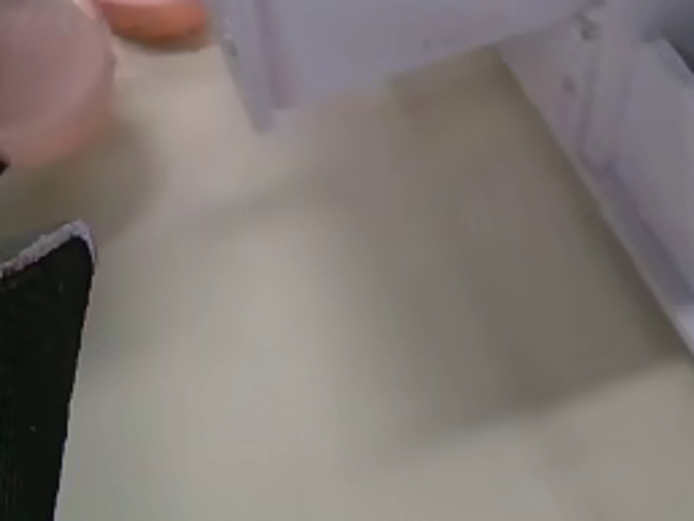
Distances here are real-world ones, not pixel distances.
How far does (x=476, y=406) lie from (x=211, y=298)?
78 millimetres

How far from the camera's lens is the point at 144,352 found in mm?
290

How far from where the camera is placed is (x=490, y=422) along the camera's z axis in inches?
10.77

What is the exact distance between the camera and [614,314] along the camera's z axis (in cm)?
28.7

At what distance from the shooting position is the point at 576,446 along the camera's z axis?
0.269 meters

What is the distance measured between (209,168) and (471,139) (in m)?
0.080

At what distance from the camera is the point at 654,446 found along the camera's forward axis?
0.268 meters

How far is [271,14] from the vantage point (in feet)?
0.693

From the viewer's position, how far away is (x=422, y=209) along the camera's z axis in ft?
1.008

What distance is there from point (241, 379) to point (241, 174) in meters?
0.067

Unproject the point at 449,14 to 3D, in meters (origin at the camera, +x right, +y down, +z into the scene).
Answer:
(0.023, -0.055, 0.231)

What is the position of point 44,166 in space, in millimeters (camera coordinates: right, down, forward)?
(-93, -29, 324)

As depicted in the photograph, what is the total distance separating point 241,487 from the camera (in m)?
0.269

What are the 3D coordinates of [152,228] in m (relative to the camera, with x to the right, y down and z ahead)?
(-0.057, -0.010, 0.310)

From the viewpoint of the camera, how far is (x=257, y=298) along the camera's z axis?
296mm

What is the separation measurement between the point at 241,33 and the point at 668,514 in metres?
0.153

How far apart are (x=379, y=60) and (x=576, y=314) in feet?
0.316
